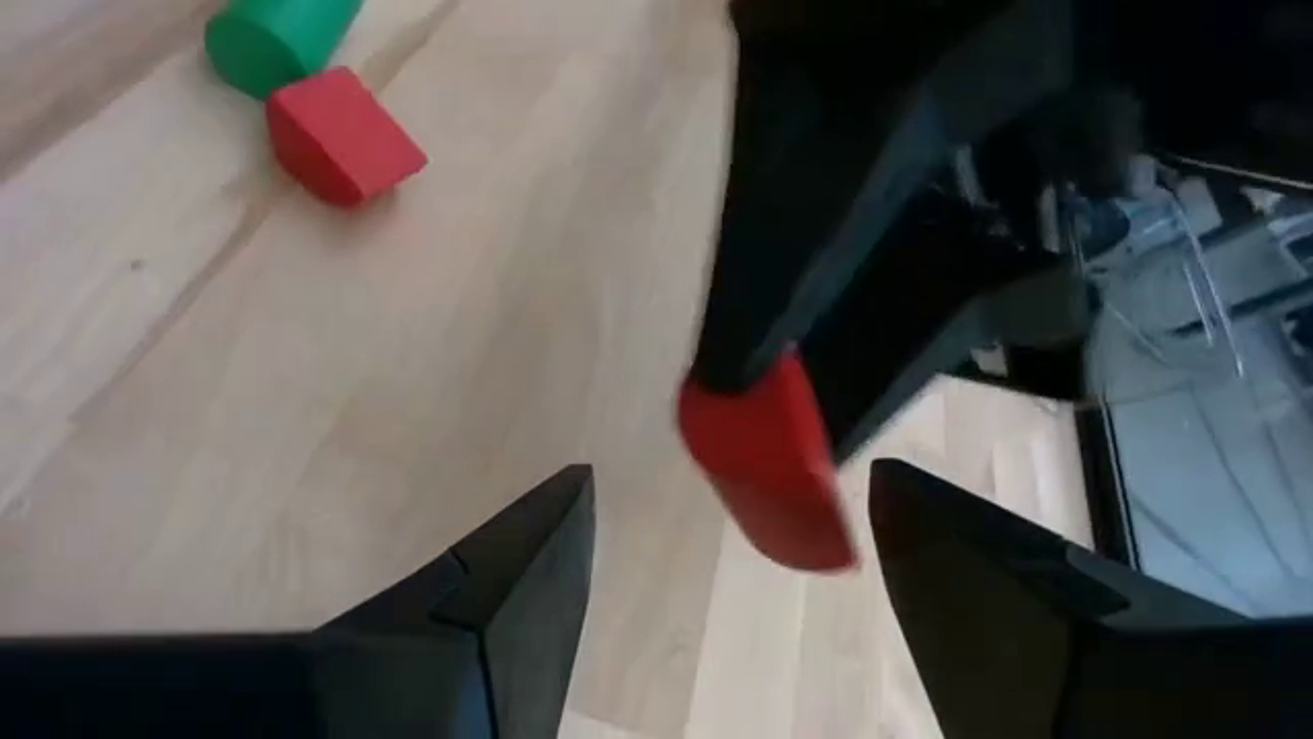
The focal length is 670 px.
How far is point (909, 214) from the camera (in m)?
0.162
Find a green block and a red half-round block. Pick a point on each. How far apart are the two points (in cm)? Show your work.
Green block: pixel (271, 37), depth ≈ 19.1 cm
Red half-round block: pixel (343, 146), depth ≈ 20.0 cm
Gap across the image ≈ 3.4 cm
Depth gap = 20.0 - 19.1 = 0.9 cm
Straight-line distance = √(gap across the image² + depth gap²) = √(3.4² + 0.9²) = 3.5 cm
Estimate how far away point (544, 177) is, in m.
0.271
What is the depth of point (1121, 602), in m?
0.062
